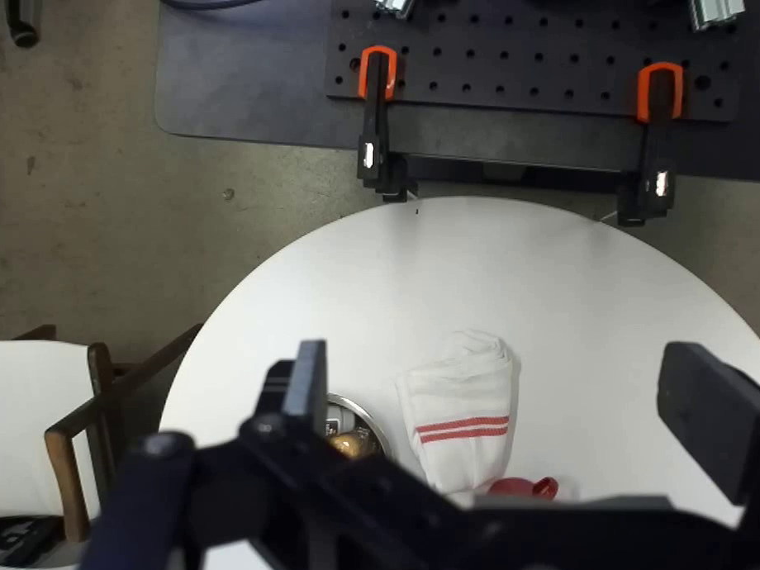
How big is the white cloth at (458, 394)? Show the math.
Actual span ≈ 16.3 cm
Edges: (446, 341), (480, 484)
Span in the image = sqrt((480 - 446)^2 + (484 - 341)^2) = 147 px
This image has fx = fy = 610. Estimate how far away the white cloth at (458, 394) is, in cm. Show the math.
Depth = focal length * actual span / span in the image = 610 * 16.3 / 147 = 67.6 cm
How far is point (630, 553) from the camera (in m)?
0.088
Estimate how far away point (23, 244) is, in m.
1.816
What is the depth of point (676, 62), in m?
0.395
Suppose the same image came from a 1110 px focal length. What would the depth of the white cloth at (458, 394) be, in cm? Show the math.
Depth = focal length * actual span / span in the image = 1110 * 16.3 / 147 = 123.1 cm
